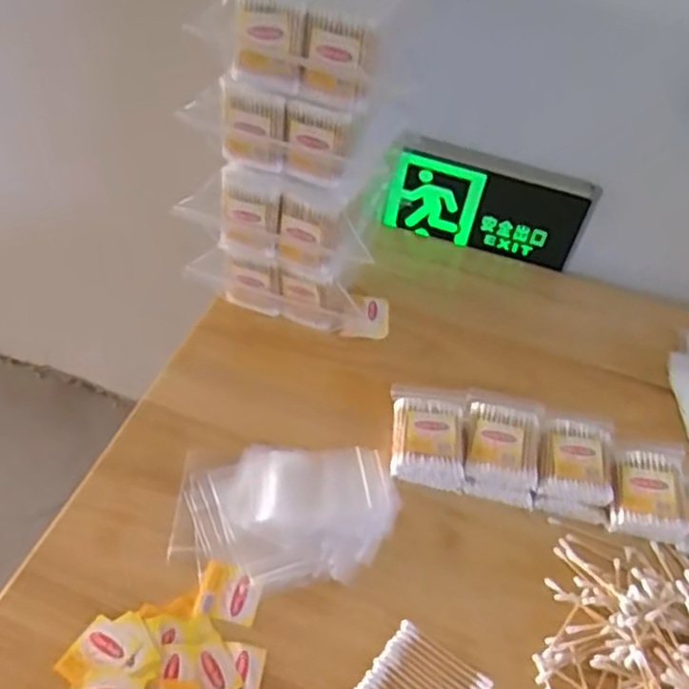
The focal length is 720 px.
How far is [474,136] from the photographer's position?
0.710m

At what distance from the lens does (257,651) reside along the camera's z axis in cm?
48.7

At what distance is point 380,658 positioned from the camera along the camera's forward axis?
490 mm

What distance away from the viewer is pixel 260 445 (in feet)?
1.980

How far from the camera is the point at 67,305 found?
1.829 meters

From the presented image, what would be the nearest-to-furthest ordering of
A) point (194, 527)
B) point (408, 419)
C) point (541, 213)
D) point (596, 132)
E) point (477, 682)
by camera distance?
point (477, 682), point (194, 527), point (408, 419), point (596, 132), point (541, 213)

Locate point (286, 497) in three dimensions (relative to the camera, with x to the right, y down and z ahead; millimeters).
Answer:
(-45, 120, 563)

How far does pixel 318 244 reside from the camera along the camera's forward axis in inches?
24.53

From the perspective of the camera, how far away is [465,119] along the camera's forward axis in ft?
2.281

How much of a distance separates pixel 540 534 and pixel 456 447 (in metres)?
0.094

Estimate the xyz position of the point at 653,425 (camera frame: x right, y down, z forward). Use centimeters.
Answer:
(28.9, 7.6, 67.1)

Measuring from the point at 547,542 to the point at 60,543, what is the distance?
14.68 inches

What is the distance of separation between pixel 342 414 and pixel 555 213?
1.071ft

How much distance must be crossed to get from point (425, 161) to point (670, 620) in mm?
483

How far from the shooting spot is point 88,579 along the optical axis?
0.515 metres

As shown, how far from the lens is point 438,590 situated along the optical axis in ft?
1.734

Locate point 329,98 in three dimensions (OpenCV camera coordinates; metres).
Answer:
(-0.011, -0.190, 0.552)

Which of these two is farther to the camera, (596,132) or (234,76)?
(596,132)

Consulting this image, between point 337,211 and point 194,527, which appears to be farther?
point 337,211

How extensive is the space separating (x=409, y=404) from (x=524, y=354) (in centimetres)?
17.2

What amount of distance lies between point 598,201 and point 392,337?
0.845 ft

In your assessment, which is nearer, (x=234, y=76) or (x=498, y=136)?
(x=234, y=76)

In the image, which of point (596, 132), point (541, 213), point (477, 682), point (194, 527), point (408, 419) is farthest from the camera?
point (541, 213)
